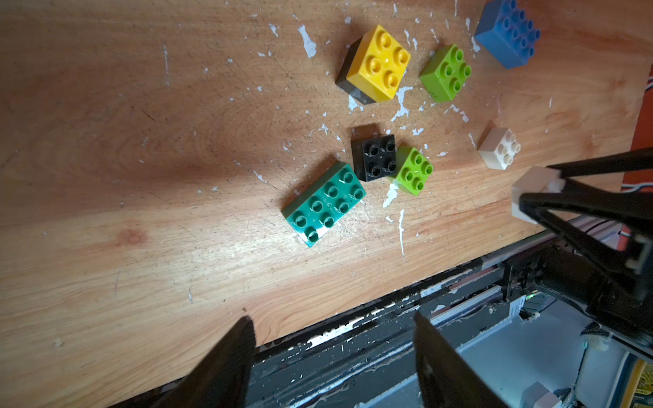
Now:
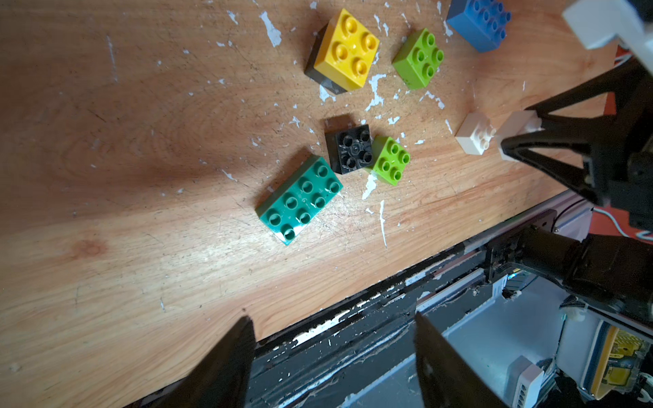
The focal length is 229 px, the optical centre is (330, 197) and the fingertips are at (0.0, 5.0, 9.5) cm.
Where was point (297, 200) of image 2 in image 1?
[322, 204]
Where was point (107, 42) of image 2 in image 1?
[163, 50]
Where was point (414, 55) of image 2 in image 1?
[442, 69]
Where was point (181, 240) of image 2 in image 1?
[211, 235]
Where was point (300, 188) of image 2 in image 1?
[326, 193]
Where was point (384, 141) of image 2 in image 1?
[408, 151]
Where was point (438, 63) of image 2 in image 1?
[466, 77]
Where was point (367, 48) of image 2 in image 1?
[399, 62]
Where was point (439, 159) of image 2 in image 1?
[461, 172]
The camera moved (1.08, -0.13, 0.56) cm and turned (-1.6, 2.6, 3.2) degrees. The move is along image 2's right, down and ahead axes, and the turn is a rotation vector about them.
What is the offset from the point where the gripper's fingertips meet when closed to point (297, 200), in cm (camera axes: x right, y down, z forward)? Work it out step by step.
Match in image 1: (322, 204)
Lens distortion: small
With the camera's turn undone = (322, 204) rotated by (1.6, -2.6, -3.2) degrees = (312, 198)
Parallax in x = 312 - 297 = 15 px
Pixels from centre = 312 - 330 = -18 px
Depth = (focal length * move right - pixels from centre * move ahead) / parallax = (229 * 1.08 - (-18) * 0.56) / 15 = (247.32 - (-10.08)) / 15 = 257.4 / 15 = 17.2 cm
Right of the camera = (x - centre x) * depth / focal length = (297 - 330) * 17.2 / 229 = -2.5 cm
Down from the camera = (y - centre y) * depth / focal length = (200 - 197) * 17.2 / 229 = 0.2 cm
Offset = (right, down, depth) - fingertips = (-2.5, 0.2, 17.2) - (0.0, 5.0, 9.5) = (-2.5, -4.8, 7.7) cm
Between the fingers? no
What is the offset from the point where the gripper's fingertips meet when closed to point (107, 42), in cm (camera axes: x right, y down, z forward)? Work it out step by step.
Match in image 1: (163, 50)
Lens distortion: small
With the camera's turn undone = (163, 50) rotated by (1.6, -2.6, -3.2) degrees = (134, 46)
Parallax in x = 134 - 107 = 27 px
Pixels from centre = 134 - 330 = -196 px
Depth = (focal length * move right - pixels from centre * move ahead) / parallax = (229 * 1.08 - (-196) * 0.56) / 27 = (247.32 - (-109.76)) / 27 = 357.08 / 27 = 13.2 cm
Right of the camera: about -12.9 cm
Down from the camera: about -8.4 cm
Offset = (right, down, depth) - fingertips = (-12.9, -8.4, 13.2) - (0.0, 5.0, 9.5) = (-12.9, -13.4, 3.7) cm
Between the fingers? no
